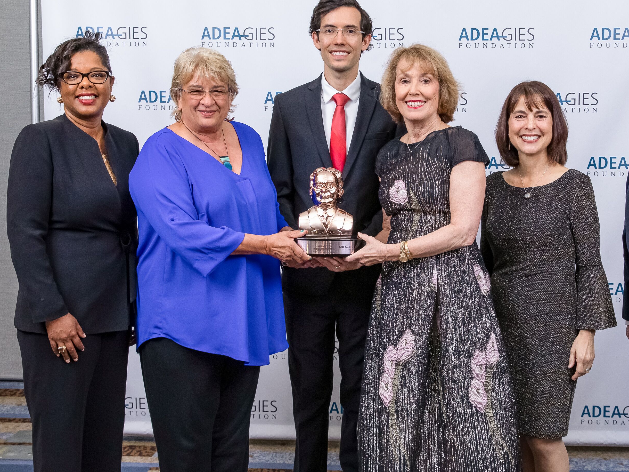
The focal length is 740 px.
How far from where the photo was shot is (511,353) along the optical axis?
2380mm

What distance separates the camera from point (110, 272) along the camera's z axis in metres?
2.41

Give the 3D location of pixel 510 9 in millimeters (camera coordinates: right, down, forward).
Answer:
(921, -1063, 3452)

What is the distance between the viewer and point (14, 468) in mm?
3514

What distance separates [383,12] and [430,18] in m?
0.23

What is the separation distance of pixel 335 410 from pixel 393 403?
167 cm

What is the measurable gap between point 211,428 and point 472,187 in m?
1.15

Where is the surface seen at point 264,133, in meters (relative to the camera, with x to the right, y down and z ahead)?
(-0.24, -0.50, 3.68)

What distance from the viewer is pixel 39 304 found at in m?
2.27

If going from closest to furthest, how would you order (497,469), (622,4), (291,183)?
(497,469), (291,183), (622,4)

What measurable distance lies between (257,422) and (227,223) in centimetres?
179

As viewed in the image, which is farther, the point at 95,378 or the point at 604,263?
the point at 604,263

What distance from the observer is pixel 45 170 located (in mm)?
2308

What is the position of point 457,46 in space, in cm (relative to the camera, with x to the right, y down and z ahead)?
(68, -90, 350)

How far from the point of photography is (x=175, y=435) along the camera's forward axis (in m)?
2.42

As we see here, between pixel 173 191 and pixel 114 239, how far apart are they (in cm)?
29

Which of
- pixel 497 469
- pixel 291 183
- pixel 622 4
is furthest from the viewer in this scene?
pixel 622 4

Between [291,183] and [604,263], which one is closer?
[291,183]

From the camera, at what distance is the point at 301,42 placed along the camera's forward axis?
3.62 metres

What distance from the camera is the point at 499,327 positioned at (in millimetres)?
2337

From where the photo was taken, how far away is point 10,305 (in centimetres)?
486

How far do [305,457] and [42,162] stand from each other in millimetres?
1381

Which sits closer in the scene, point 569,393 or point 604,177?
point 569,393
